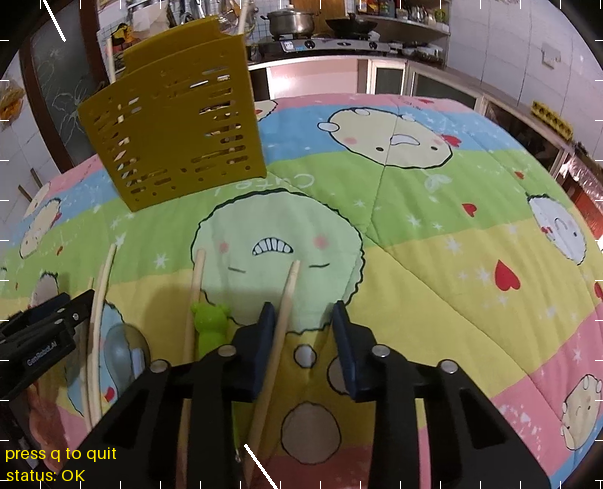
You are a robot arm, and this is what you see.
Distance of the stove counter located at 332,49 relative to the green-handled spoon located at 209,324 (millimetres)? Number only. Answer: 1321
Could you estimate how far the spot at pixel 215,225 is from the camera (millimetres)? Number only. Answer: 164
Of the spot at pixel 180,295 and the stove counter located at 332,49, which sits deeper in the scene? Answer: stove counter located at 332,49
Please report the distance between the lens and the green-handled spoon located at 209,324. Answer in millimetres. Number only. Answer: 111
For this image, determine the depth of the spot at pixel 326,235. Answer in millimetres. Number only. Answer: 154
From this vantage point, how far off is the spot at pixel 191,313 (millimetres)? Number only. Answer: 124
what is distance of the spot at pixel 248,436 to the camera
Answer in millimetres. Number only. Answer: 83
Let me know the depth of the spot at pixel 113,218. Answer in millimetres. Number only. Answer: 186
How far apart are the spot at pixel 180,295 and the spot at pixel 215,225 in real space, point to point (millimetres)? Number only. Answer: 58
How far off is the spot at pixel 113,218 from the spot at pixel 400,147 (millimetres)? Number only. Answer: 314
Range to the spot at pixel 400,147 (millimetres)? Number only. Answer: 212
